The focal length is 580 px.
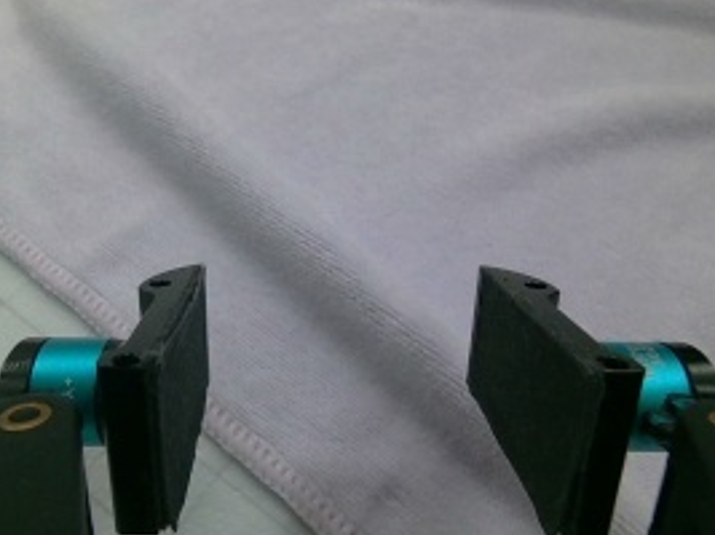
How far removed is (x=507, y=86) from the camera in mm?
212

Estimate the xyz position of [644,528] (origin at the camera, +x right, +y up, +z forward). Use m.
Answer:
(0.051, -0.047, 0.111)

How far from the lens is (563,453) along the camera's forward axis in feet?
0.255

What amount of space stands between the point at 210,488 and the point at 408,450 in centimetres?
4.5

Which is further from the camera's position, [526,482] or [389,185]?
[389,185]

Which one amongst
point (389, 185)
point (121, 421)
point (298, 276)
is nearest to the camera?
point (121, 421)

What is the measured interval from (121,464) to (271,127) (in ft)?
0.448

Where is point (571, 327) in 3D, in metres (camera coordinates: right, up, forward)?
(0.030, -0.009, 0.086)

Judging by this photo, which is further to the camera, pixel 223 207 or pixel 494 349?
pixel 223 207

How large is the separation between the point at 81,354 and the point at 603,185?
0.539 feet

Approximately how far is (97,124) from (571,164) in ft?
0.493

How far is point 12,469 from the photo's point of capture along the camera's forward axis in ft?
0.182

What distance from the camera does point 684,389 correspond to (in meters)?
0.082

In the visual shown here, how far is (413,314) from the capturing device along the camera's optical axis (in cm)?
15.3

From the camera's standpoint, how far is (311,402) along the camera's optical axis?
135 millimetres

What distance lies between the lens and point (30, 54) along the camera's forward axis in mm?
191

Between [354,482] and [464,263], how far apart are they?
0.068 metres

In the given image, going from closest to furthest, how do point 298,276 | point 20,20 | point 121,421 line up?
1. point 121,421
2. point 298,276
3. point 20,20

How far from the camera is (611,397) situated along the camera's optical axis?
7.3 centimetres

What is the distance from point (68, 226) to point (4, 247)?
0.018 meters

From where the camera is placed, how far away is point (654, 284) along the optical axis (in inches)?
6.70

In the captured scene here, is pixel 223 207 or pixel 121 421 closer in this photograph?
pixel 121 421

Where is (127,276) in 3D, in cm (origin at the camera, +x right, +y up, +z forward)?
(-6.1, -0.2, 14.7)
